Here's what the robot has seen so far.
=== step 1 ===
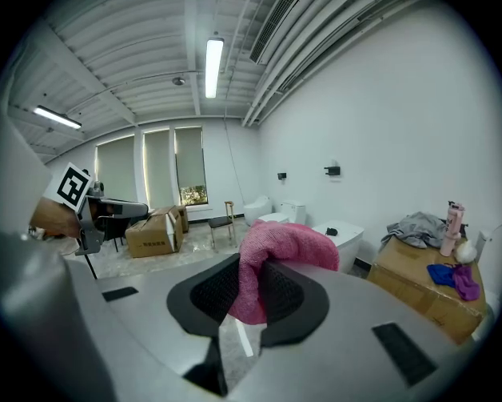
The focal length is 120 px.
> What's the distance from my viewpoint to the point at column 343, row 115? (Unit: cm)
~95 cm
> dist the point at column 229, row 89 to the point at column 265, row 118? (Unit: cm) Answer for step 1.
~107 cm
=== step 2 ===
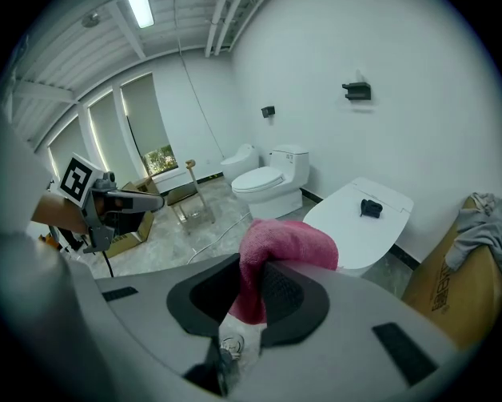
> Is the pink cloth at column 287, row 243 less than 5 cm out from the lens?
nope
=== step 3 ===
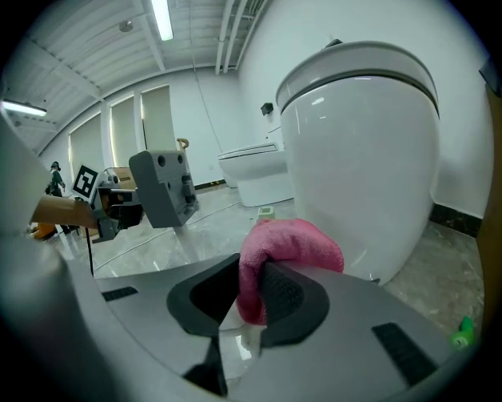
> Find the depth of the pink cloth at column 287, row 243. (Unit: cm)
~9 cm
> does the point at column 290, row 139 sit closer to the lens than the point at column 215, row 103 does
yep
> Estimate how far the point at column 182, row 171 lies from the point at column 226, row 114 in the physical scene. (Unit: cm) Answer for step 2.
~145 cm
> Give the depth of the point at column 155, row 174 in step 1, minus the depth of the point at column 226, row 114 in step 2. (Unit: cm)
59 cm
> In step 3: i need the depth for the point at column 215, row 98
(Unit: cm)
~205 cm
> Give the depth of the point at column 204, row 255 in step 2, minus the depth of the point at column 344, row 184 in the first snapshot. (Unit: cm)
-18 cm
